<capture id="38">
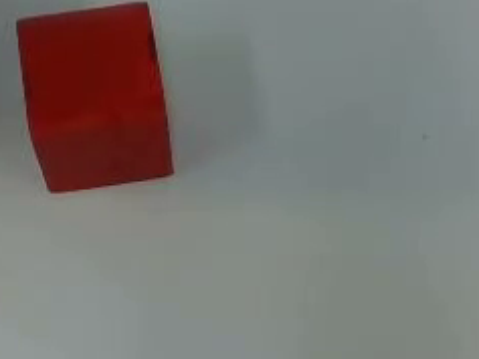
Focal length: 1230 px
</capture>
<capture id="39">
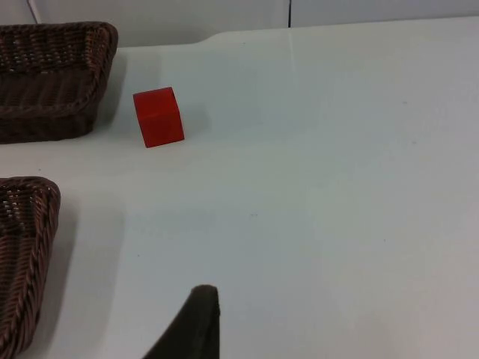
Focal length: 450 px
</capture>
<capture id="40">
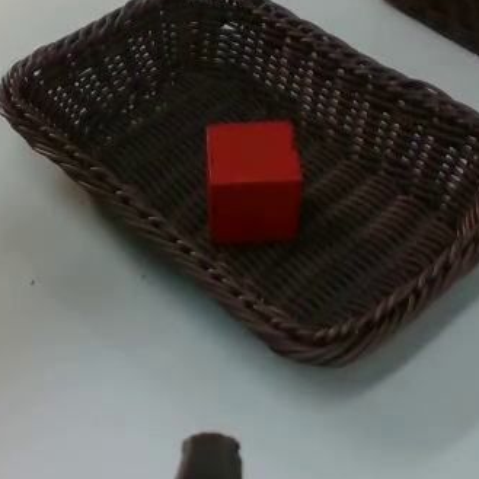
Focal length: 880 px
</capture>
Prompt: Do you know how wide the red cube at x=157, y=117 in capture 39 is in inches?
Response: Just about 2 in.

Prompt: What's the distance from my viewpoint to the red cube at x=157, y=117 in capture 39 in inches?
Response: 21 in from the camera.

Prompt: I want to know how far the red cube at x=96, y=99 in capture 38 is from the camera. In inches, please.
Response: Roughly 17 in.

